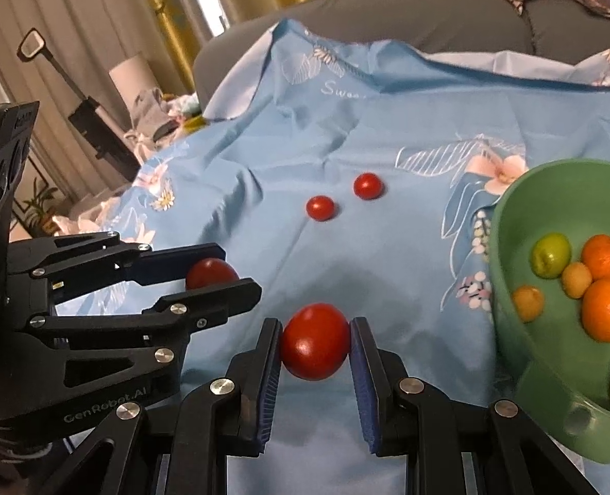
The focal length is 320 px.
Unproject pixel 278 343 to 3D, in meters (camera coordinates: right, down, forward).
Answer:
(-0.009, 0.034, 0.109)

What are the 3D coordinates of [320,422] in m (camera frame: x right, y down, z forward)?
(0.008, 0.102, 0.165)

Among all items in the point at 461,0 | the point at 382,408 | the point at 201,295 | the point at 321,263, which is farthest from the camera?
the point at 461,0

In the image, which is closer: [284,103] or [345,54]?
[345,54]

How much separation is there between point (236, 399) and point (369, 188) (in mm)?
277

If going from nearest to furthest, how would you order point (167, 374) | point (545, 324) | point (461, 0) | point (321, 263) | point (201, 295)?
point (167, 374) < point (201, 295) < point (545, 324) < point (321, 263) < point (461, 0)

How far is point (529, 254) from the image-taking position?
0.663 ft

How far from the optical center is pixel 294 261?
11.96 inches

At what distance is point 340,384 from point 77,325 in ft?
0.541

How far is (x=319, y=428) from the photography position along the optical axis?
0.163 meters

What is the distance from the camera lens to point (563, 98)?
344 millimetres

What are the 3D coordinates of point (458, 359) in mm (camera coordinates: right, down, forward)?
(90, 67, 163)

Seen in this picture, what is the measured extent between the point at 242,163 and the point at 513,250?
1.277ft

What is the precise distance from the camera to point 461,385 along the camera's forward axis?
14.9 cm

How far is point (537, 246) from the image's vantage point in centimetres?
19.6

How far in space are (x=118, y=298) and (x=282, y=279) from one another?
22.5 centimetres

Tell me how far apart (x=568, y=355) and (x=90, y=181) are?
2.386 metres

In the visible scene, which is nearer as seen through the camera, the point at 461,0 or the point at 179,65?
the point at 461,0

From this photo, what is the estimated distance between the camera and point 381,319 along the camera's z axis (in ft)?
0.755

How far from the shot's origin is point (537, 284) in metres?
0.193

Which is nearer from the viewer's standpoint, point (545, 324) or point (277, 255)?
point (545, 324)

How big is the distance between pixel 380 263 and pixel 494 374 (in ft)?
0.470

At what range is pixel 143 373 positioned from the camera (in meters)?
0.087
